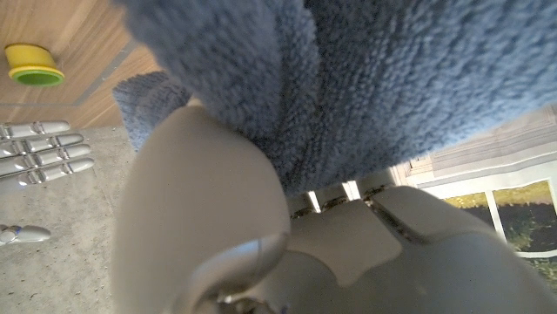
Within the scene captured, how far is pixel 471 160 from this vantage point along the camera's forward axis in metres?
0.367

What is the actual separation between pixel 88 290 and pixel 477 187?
3.526ft

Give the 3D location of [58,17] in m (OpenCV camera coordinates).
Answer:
(-0.265, -0.164, 0.238)

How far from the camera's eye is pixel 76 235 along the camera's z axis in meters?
0.628

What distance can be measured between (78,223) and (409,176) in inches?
38.38

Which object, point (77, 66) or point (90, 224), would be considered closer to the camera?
point (77, 66)

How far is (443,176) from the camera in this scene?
39.5cm

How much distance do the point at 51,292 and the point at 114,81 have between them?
0.618 metres

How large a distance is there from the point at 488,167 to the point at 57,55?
0.746m

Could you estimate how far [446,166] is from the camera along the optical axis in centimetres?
38.8

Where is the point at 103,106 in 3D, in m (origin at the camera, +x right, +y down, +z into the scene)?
(-0.475, -0.142, 0.535)

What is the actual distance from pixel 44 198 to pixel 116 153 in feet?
0.703

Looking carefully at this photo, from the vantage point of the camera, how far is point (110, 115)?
0.619 meters

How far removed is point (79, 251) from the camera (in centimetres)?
62.6

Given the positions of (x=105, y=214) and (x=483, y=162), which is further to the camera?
(x=105, y=214)

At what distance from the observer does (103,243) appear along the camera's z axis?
66.7cm

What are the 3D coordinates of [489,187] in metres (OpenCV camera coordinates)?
(0.401, 0.041, 0.363)

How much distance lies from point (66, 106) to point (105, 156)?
0.279 meters

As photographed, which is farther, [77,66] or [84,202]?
[84,202]

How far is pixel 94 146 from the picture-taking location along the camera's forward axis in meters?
0.686

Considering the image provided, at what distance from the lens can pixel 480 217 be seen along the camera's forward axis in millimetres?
381
